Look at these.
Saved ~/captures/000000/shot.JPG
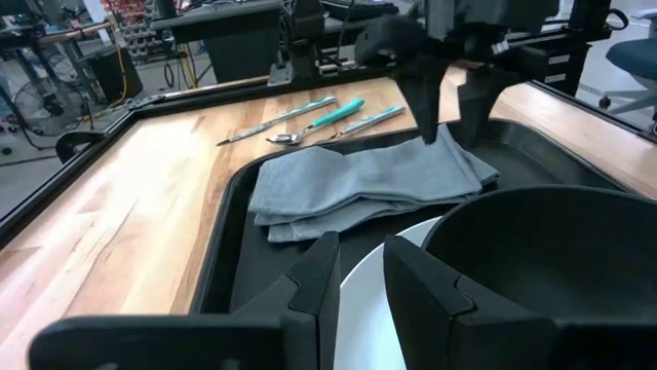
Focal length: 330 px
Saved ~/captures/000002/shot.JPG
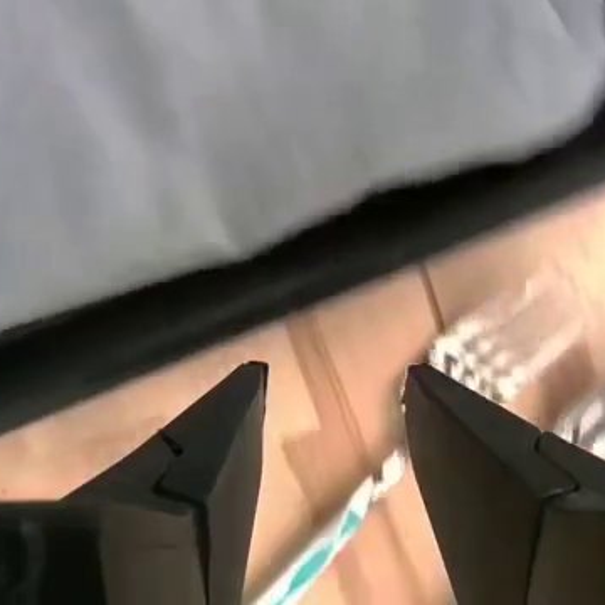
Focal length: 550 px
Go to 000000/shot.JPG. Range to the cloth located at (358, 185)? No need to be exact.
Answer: 33cm
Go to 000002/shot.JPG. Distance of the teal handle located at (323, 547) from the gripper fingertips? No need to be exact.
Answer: 10cm
